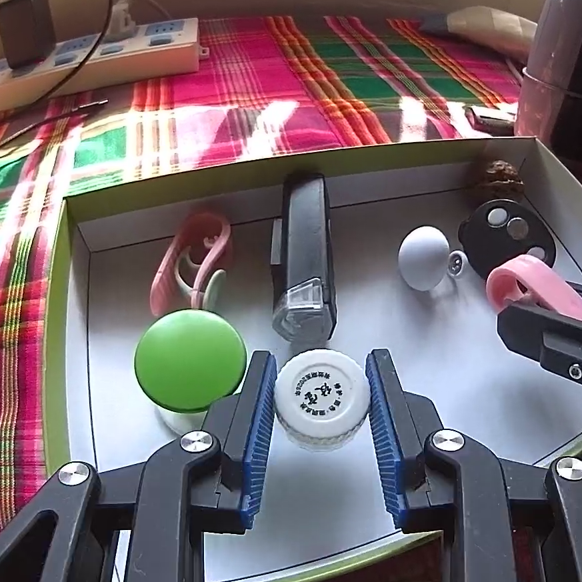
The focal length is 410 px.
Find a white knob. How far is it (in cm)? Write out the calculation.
Location: (423, 258)
Opposite edges: (418, 291), (428, 226)
Size in the image = √((428 − 418)² + (291 − 226)²) = 66 px
Real size ≈ 2.7 cm
Distance from the camera = focal length × real size ÷ size in the image = 410 × 2.7 ÷ 66 = 16.8 cm
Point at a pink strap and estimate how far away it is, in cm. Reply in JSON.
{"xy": [190, 258], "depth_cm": 15.4}
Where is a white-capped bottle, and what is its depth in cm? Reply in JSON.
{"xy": [320, 398], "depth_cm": 10.8}
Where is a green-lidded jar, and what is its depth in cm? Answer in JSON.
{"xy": [190, 361], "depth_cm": 11.2}
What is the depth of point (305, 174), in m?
0.173
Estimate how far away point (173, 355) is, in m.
0.112
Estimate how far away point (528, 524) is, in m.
0.062
